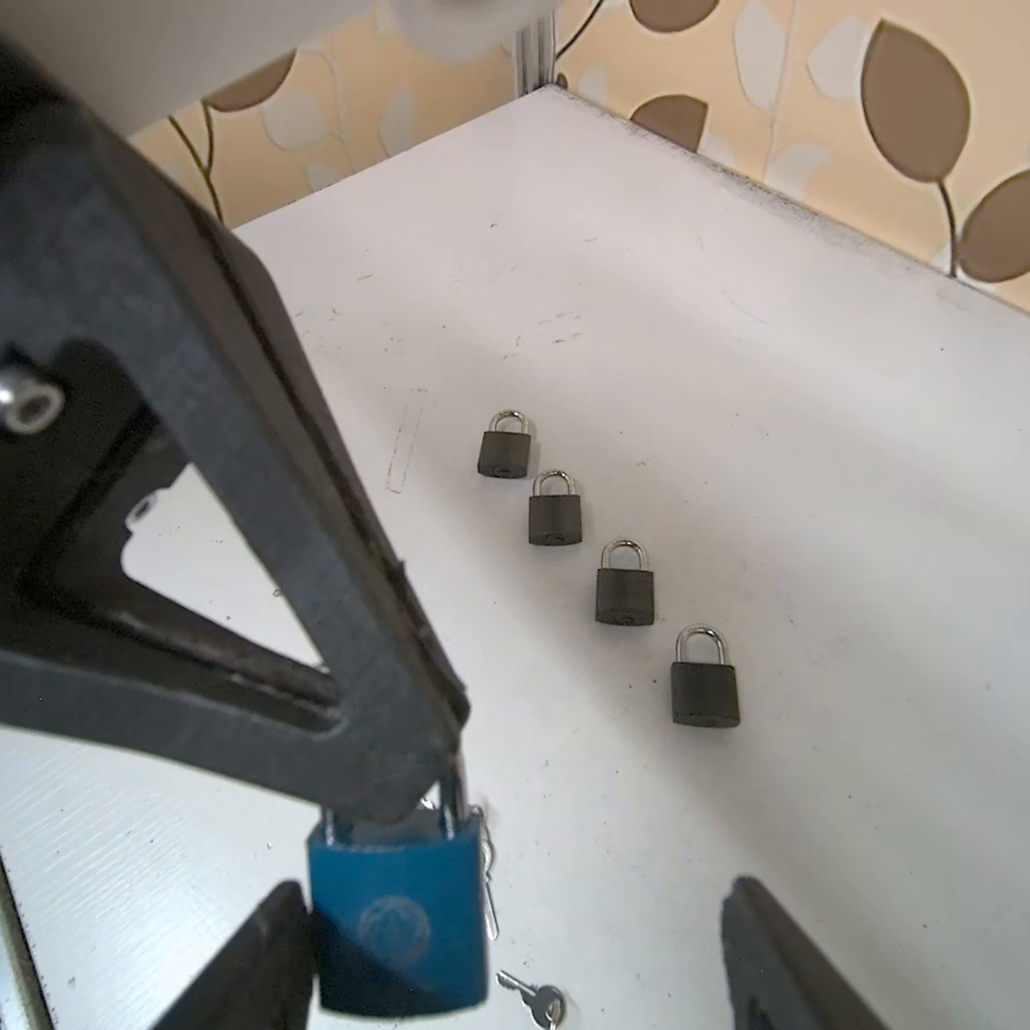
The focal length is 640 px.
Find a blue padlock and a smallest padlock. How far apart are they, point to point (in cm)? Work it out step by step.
Blue padlock: pixel (398, 877), depth ≈ 8.6 cm
Smallest padlock: pixel (556, 517), depth ≈ 38.1 cm
Difference across the image ≈ 7.2 cm
Depth difference = 38.1 − 8.6 = 29.5 cm
Total distance = √(difference across the image² + depth difference²) = √(7.2² + 29.5²) = 30.4 cm
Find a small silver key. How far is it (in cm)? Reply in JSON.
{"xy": [543, 999], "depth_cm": 26.2}
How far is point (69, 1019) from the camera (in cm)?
26.5
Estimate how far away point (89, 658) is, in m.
0.077
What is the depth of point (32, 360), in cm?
6.6
